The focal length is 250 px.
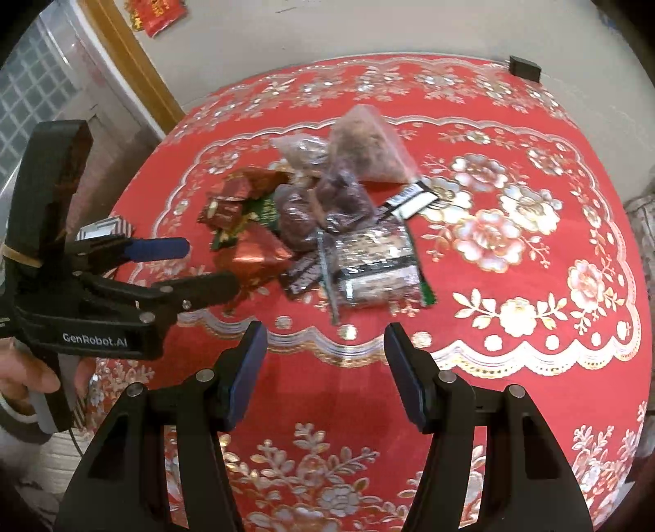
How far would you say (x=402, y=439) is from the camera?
12.3cm

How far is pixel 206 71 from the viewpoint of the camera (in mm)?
494

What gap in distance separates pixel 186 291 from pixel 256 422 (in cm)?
10.5

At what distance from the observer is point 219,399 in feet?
0.225

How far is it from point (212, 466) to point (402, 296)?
0.135 meters

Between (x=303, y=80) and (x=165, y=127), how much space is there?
1.738 feet

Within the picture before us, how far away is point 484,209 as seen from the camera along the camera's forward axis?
0.176 m

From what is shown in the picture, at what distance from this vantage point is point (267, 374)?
16.4cm

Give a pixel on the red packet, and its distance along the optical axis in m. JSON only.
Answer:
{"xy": [253, 253], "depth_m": 0.173}

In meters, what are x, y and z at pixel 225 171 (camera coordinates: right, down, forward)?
(-0.127, -0.124, 0.291)

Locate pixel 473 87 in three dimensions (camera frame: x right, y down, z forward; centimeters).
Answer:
(23.2, -28.2, 26.6)

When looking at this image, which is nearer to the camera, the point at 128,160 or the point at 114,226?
the point at 114,226

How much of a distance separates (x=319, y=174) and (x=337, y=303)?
0.119 metres

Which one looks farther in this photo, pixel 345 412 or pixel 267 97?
pixel 267 97

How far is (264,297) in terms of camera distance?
192 millimetres

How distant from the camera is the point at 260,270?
0.177 meters

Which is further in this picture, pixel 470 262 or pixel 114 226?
pixel 114 226

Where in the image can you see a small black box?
(524, 68)

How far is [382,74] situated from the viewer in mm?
331
